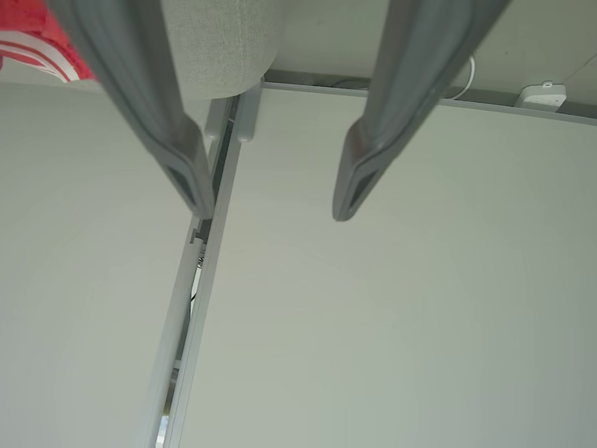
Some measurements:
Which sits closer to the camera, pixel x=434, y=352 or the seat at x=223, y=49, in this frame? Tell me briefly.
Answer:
Should be the seat at x=223, y=49.
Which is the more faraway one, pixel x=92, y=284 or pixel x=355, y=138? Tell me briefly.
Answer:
Pixel x=92, y=284 is further away.
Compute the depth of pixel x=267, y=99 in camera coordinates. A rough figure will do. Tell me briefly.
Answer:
About 77cm from the camera.
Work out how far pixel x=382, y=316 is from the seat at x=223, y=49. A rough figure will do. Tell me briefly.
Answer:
They're about 53cm apart.
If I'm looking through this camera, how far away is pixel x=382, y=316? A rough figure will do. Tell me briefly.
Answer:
About 61cm.
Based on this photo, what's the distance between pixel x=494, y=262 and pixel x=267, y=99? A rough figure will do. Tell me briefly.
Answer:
About 63cm, straight-line.
